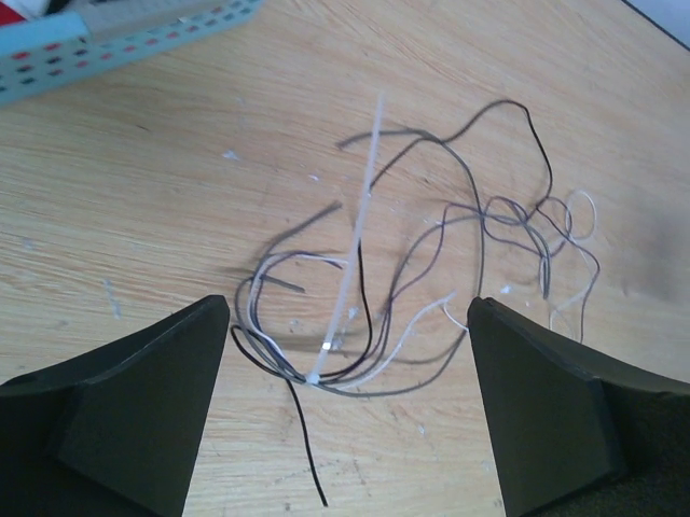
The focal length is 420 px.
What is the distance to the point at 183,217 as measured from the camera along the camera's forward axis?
0.286m

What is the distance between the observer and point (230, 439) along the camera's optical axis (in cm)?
28.5

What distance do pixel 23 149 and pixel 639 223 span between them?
26.75 inches

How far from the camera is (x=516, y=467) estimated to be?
105mm

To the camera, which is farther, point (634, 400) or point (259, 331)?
point (259, 331)

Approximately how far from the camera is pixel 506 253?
1.436ft

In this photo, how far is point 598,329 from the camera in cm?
50.3

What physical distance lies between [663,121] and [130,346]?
796 millimetres

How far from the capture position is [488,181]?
436 millimetres

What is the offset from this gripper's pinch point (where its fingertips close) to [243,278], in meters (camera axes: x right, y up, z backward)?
(-0.067, 0.004, -0.151)

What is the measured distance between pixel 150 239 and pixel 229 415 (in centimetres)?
12.9

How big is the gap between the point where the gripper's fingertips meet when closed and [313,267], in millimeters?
181

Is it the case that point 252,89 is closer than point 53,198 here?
No

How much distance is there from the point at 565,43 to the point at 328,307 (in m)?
0.473

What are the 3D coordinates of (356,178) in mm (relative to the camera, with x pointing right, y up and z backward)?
(9, 69, -357)

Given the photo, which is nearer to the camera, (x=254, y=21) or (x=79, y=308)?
(x=79, y=308)

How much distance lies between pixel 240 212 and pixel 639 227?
1.801ft

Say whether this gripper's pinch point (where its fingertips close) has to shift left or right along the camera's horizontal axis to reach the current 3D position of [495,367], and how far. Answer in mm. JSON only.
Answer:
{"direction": "right", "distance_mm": 49}

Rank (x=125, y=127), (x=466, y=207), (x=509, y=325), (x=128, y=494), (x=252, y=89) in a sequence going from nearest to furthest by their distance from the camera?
(x=128, y=494), (x=509, y=325), (x=125, y=127), (x=252, y=89), (x=466, y=207)

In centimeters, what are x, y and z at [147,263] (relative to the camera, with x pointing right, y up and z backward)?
(-12.8, -0.3, -27.2)

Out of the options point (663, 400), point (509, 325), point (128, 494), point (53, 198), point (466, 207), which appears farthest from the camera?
point (466, 207)

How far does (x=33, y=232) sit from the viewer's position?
244 mm

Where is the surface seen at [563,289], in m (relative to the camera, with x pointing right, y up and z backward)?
(0.248, -0.034, -0.478)

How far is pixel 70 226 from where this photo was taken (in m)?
0.253

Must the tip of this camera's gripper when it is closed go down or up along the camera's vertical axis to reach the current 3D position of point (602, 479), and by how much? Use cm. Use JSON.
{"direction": "down", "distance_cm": 1.9}

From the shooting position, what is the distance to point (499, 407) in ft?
0.384

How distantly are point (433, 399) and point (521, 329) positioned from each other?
11.36 inches
